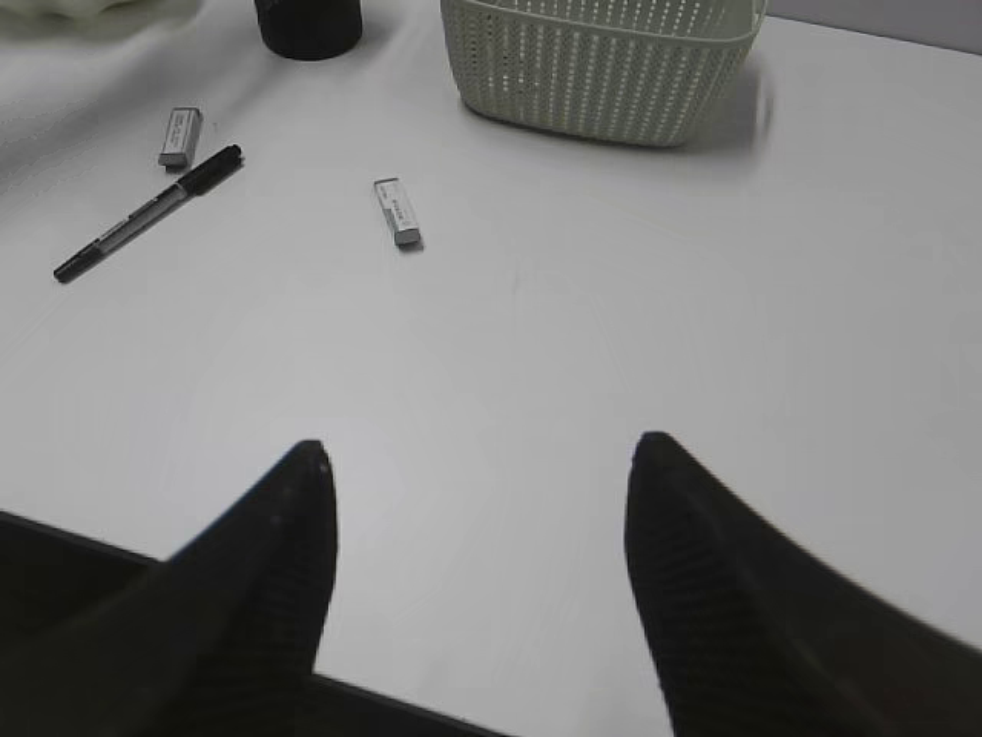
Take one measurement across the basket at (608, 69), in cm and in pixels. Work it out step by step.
True span ≈ 18.1 cm
Opposite edges: (453, 72), (734, 72)
Apparent span = 734 − 453 = 281 px
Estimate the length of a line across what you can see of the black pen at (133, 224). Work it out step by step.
True span ≈ 13.2 cm
Opposite edges: (56, 276), (240, 153)
Apparent span = √((240 − 56)² + (276 − 153)²) = 221 px
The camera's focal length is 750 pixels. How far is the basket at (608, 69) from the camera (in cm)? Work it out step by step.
Depth = focal length × true span / apparent span = 750 × 18.1 / 281 = 48.3 cm
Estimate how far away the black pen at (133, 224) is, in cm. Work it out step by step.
Depth = focal length × true span / apparent span = 750 × 13.2 / 221 = 44.8 cm
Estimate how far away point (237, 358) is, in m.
0.40
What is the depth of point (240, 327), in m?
0.42
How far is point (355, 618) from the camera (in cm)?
32.7
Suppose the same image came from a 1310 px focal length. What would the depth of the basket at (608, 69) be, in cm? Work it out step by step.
Depth = focal length × true span / apparent span = 1310 × 18.1 / 281 = 84.4 cm
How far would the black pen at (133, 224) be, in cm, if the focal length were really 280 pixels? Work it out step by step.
Depth = focal length × true span / apparent span = 280 × 13.2 / 221 = 16.7 cm
